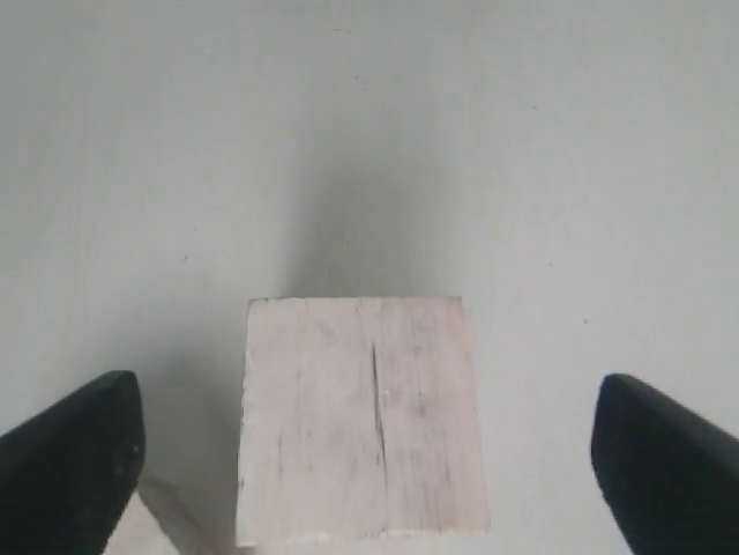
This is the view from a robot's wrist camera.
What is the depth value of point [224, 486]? 9.9 inches.
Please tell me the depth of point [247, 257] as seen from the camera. 11.5 inches.
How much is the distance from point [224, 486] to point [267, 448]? 3.4 inches.
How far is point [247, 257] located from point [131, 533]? 5.5 inches.
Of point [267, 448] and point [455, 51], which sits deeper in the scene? Point [455, 51].
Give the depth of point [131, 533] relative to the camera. 7.3 inches.
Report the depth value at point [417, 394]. 7.6 inches.
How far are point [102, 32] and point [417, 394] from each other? 11.6 inches.
